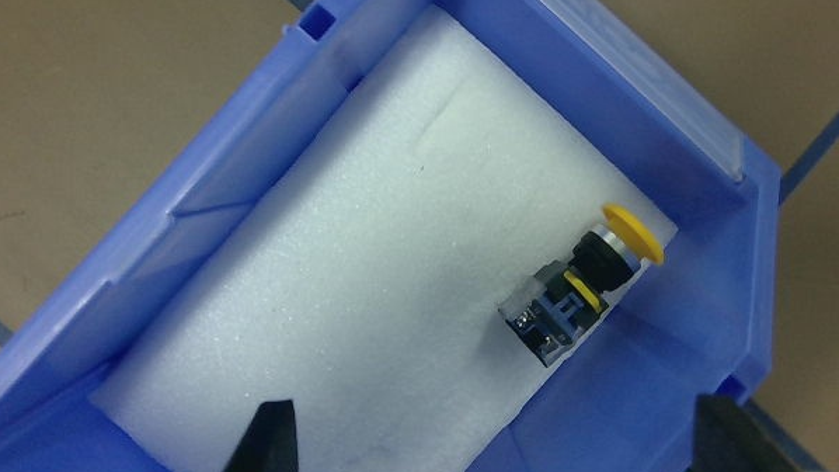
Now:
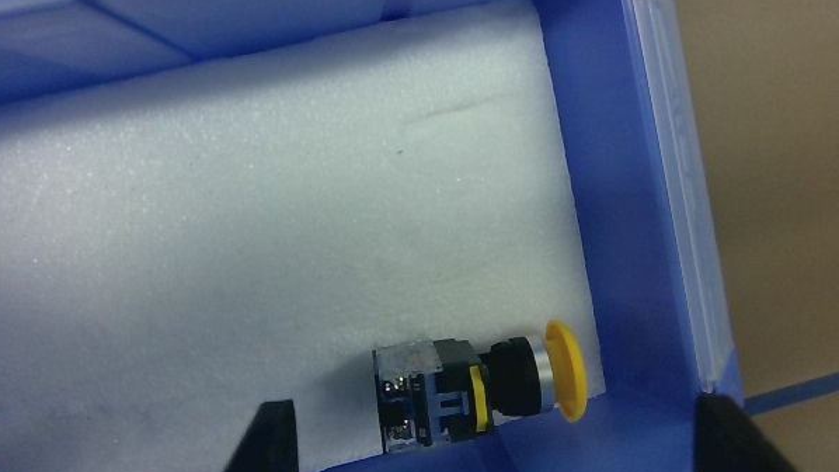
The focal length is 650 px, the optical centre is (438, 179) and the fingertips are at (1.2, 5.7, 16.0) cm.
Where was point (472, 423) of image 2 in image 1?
[590, 309]
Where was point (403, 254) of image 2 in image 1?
[472, 233]
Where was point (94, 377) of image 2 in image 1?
[332, 444]
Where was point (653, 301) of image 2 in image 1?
[660, 147]
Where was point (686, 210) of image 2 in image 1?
[639, 74]
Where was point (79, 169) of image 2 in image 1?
[233, 320]
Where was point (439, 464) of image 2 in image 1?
[592, 353]
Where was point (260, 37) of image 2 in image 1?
[282, 160]
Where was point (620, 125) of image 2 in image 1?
[551, 46]
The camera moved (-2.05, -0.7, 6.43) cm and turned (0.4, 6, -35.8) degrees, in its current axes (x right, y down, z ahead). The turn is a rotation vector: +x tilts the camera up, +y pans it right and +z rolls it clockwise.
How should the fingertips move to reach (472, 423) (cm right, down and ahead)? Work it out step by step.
Match in image 1: (590, 309)
Lens distortion: small
Without the rotation = (590, 309) rotated by (-0.4, -6, 35.8) degrees = (420, 355)
Parallax in y = 355 - 423 = -68 px
Pixels from centre = 355 - 179 = 176 px
Depth = (focal length × move down - pixels from centre × move ahead) / parallax = (650 × (-0.7) - 176 × 6.43) / (-68) = (-455 - 1131.68) / (-68) = -1586.68 / (-68) = 23.3 cm
Right of the camera = (x - centre x) × depth / focal length = (472 - 438) × 23.3 / 650 = 1.2 cm
Down from the camera = (y - centre y) × depth / focal length = (423 - 179) × 23.3 / 650 = 8.7 cm
From the fingertips = (right, down, depth) - fingertips = (1.2, 8.7, 23.3) - (1.2, 5.7, 16.0) = (0.0, 3.0, 7.3) cm
Would closing now pinch that exact spot? no
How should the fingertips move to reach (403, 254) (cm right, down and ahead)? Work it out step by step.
Match in image 1: (472, 233)
Lens distortion: small
Without the rotation = (472, 233) rotated by (-0.4, -6, 35.8) degrees = (369, 227)
Parallax in x = 369 - 403 = -34 px
Pixels from centre = 369 - 438 = -69 px
Depth = (focal length × move right - pixels from centre × move ahead) / parallax = (650 × (-2.05) - (-69) × 6.43) / (-34) = (-1332.5 - (-443.67)) / (-34) = -888.83 / (-34) = 26.1 cm
Right of the camera = (x - centre x) × depth / focal length = (403 - 438) × 26.1 / 650 = -1.4 cm
Down from the camera = (y - centre y) × depth / focal length = (254 - 179) × 26.1 / 650 = 3.0 cm
From the fingertips = (right, down, depth) - fingertips = (-1.4, 3.0, 26.1) - (1.2, 5.7, 16.0) = (-2.6, -2.7, 10.1) cm
Would closing now pinch that exact spot? no
